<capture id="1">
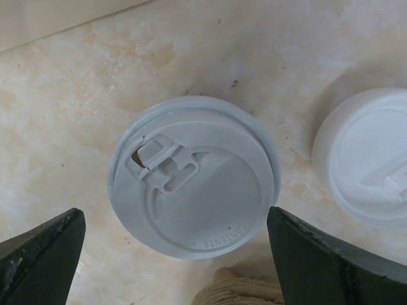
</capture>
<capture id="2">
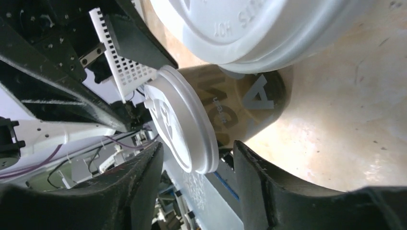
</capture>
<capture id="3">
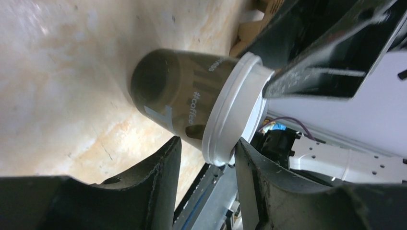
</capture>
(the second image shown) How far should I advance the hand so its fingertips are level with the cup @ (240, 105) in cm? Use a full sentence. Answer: Along the gripper's pointing direction, the cup @ (240, 105) lies ahead of the fingertips by 1.7 cm.
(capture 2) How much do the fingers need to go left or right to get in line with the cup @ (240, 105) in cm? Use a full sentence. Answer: Centering the tool tip on the cup @ (240, 105) calls for a sideways translation of 2.9 cm to the right.
